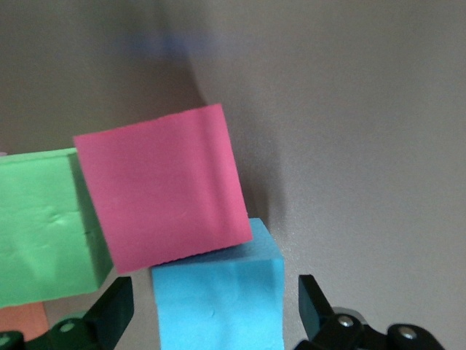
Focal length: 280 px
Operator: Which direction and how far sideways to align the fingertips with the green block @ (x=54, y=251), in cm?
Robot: 5.9 left
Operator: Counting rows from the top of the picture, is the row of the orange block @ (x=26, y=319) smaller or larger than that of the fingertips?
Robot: larger
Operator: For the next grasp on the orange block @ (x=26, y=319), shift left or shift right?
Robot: left
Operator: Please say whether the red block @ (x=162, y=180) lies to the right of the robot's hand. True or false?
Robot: false
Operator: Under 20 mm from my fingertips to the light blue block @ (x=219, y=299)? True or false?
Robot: false
